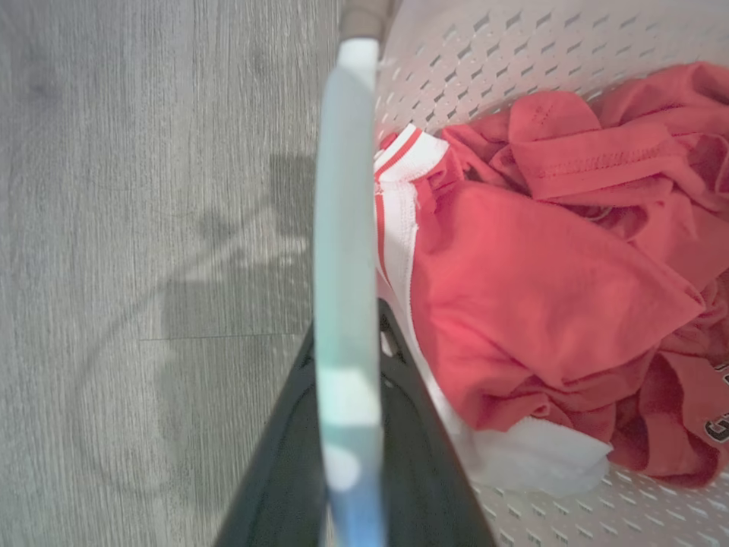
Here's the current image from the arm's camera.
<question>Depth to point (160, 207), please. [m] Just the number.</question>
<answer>0.238</answer>
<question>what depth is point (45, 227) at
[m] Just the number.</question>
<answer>0.231</answer>
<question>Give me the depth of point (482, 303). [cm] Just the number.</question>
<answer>16.6</answer>
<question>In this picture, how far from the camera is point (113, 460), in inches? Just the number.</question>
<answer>9.6</answer>
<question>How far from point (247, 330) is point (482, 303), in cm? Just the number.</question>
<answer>15.6</answer>
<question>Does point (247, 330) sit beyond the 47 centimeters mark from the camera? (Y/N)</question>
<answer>N.</answer>
